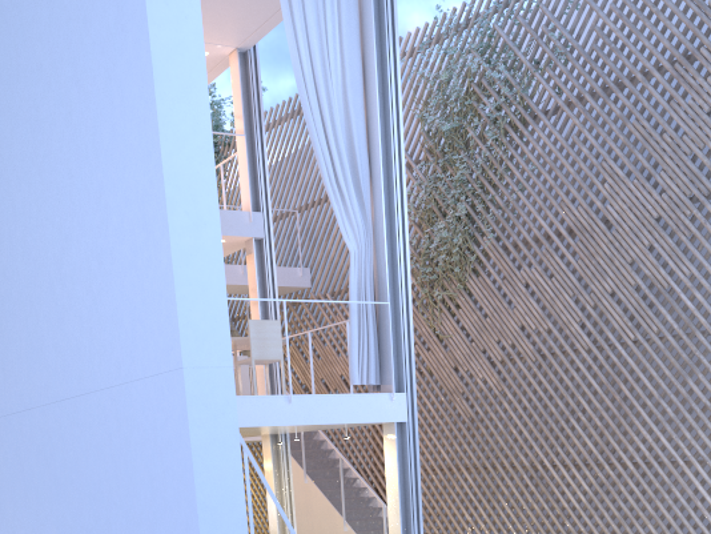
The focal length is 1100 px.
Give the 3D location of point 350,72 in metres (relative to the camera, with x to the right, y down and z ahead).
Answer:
(-0.01, -0.97, 7.02)

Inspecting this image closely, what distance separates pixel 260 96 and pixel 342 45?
1.79 m

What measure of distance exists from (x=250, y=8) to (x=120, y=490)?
3.92 meters

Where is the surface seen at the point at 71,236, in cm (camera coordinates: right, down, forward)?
(-123, -10, 535)

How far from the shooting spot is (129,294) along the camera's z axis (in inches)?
184

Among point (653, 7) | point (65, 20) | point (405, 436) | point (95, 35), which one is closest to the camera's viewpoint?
point (95, 35)

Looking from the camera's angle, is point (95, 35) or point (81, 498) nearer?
point (95, 35)

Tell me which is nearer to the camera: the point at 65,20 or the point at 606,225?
the point at 65,20

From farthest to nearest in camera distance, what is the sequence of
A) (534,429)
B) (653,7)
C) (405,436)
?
1. (534,429)
2. (653,7)
3. (405,436)

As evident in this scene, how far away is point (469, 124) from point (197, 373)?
212 inches

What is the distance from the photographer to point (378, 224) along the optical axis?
6.90m

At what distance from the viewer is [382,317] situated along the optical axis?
684 cm

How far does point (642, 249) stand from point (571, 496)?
168 centimetres

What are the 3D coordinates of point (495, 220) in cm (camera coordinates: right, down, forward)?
(104, -32, 891)

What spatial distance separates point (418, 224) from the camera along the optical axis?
380 inches

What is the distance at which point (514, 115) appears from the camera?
28.6ft

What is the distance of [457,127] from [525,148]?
0.82m

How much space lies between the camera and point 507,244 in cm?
865

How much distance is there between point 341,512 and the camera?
946cm

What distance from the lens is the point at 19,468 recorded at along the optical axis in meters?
6.73

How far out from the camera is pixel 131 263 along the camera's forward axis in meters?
4.63

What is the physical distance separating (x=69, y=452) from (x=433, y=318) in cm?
425

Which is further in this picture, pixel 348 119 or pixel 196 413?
pixel 348 119
